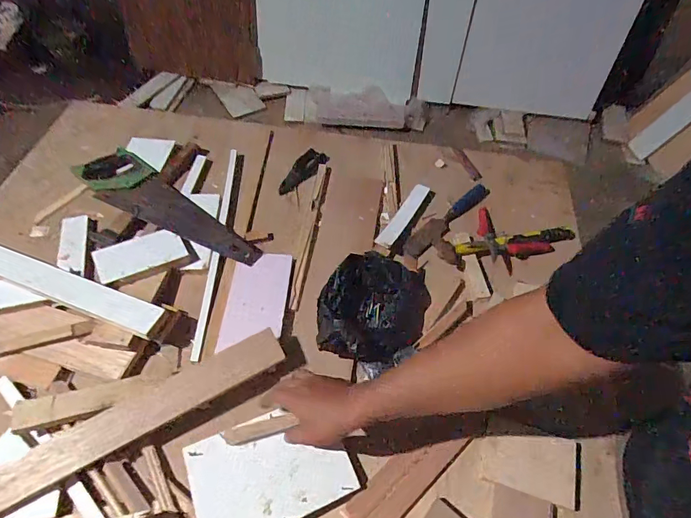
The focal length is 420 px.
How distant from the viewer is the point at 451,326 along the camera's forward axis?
28.68 inches

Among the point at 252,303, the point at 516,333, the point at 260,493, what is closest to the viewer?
the point at 516,333

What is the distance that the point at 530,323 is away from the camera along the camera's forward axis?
0.41 m

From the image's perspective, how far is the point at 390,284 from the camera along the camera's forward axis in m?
0.75

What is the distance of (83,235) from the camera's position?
2.516 feet

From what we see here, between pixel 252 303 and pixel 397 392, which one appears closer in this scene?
pixel 397 392

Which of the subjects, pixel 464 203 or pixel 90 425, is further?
pixel 464 203

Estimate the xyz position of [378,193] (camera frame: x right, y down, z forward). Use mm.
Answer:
(71, -139, 897)

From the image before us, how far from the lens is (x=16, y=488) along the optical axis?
0.54 metres

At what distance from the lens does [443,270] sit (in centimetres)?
79.5

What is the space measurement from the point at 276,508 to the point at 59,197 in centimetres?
70.0

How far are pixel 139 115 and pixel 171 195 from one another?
11.41 inches

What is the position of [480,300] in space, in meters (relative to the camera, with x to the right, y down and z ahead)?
(0.240, 0.075, 0.759)

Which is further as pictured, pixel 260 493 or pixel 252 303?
pixel 252 303

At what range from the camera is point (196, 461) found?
0.58 meters

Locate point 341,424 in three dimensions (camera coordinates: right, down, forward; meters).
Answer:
(-0.005, 0.192, 0.492)

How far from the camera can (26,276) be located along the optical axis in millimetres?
688

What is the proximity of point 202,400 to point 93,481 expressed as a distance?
0.547ft

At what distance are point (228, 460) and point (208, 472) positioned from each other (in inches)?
1.13

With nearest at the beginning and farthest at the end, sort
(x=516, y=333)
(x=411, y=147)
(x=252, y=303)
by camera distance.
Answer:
(x=516, y=333) → (x=252, y=303) → (x=411, y=147)

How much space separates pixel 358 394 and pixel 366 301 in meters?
0.24

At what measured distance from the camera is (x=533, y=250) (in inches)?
32.59

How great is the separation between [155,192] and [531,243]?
0.74m
